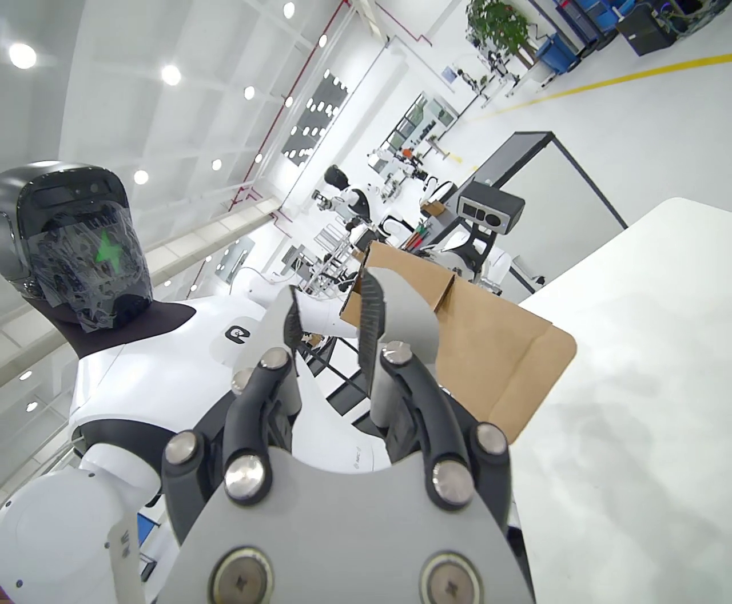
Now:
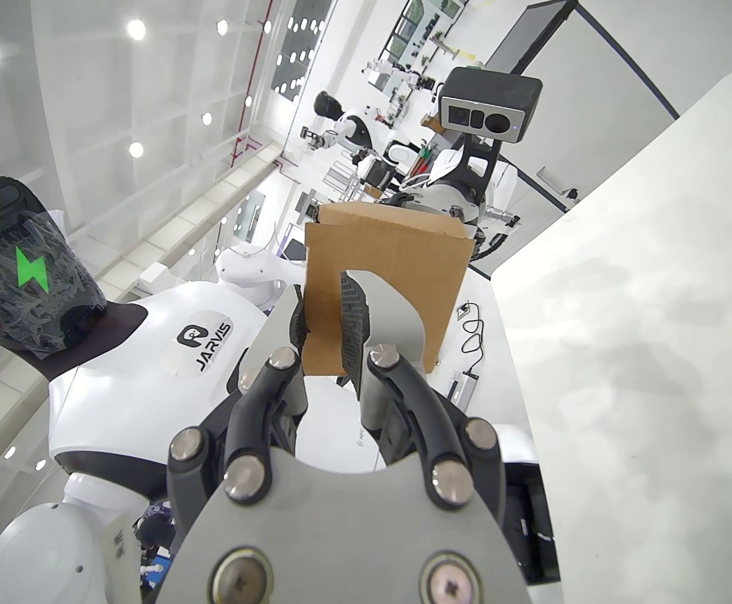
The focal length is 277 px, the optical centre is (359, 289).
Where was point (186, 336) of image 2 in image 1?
[232, 334]
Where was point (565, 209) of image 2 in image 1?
[533, 291]
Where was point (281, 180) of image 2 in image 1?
[273, 231]
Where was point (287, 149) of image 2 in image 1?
[286, 206]
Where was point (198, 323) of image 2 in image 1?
[241, 325]
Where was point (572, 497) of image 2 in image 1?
[547, 527]
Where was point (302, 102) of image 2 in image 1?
[307, 169]
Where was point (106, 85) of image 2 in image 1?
[130, 115]
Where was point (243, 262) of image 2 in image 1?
[268, 287]
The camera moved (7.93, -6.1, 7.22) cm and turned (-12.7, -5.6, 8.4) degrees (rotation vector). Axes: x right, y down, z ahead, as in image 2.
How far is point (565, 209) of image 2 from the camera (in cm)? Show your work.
Match in image 1: (533, 291)
Lens distortion: too large to triangulate
Depth by eye: about 87.6 cm
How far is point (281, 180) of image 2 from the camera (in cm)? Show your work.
Match in image 1: (273, 231)
Lens distortion: small
Without the rotation = (273, 231) rotated by (12.7, 5.6, -8.4) degrees = (285, 178)
Shift in x = 285 - 281 = 4 px, too small to triangulate
Depth by eye: about 685.9 cm
